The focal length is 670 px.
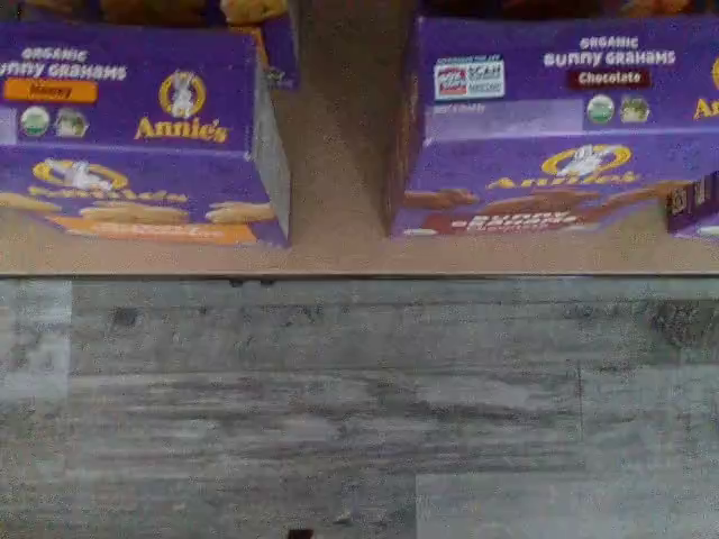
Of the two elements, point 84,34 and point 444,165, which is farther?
point 444,165

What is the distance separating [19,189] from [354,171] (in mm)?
211

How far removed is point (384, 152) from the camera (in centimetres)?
44.8

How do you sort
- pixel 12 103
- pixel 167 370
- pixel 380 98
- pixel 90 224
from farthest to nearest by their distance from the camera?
pixel 167 370 > pixel 380 98 > pixel 90 224 > pixel 12 103

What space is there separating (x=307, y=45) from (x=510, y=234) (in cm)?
18.4

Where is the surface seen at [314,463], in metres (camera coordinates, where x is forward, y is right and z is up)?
(0.489, -0.040, -0.131)

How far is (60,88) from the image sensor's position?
0.779 feet

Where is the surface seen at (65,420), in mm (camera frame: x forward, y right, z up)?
(485, -216, -99)

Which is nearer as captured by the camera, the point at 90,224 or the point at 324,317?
the point at 90,224

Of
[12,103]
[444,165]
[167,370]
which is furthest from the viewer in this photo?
[167,370]

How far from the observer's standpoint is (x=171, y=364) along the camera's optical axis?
49.4cm

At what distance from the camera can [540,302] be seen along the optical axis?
1.676ft

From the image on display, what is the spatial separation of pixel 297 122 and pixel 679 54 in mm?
257

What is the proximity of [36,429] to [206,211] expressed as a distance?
0.867 ft

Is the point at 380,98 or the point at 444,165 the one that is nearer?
the point at 444,165

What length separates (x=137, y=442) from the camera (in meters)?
0.486

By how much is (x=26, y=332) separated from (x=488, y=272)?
1.088 feet

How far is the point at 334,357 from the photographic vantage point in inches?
19.65

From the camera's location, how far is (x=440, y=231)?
414 mm

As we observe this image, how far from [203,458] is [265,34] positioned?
29.2 cm

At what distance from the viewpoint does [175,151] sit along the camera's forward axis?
0.239 m

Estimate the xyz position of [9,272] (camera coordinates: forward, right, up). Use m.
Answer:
(0.430, -0.227, 0.006)

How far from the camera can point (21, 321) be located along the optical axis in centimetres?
49.2
